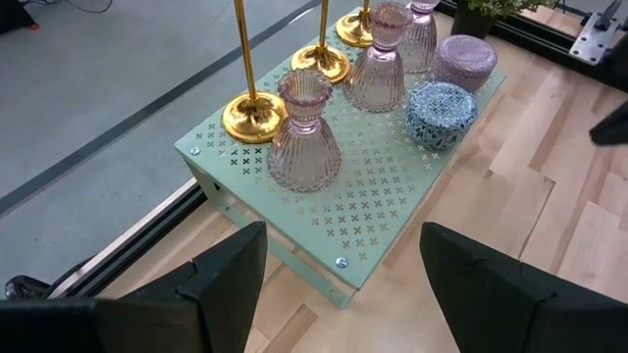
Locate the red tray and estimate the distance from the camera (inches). red tray not visible
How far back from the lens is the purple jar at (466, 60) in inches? 13
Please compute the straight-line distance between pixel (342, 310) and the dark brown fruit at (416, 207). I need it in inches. dark brown fruit not found
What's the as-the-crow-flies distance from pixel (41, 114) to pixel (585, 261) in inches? 83
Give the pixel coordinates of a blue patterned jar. (443, 112)
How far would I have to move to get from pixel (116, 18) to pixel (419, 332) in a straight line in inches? 98
